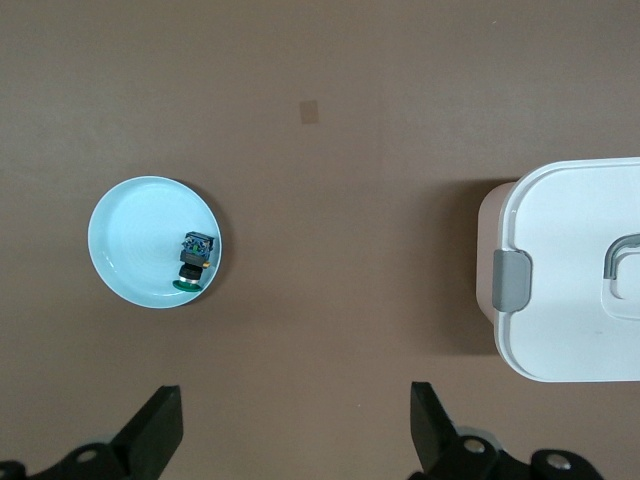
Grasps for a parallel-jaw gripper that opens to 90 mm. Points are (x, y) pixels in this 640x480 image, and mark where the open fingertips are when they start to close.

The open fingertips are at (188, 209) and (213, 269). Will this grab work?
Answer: No

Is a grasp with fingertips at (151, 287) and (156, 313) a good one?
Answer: Yes

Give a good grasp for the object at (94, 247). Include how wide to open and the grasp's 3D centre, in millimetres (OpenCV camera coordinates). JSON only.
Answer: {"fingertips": [[172, 252], [229, 227]], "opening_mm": 90, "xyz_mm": [-170, -6, 541]}

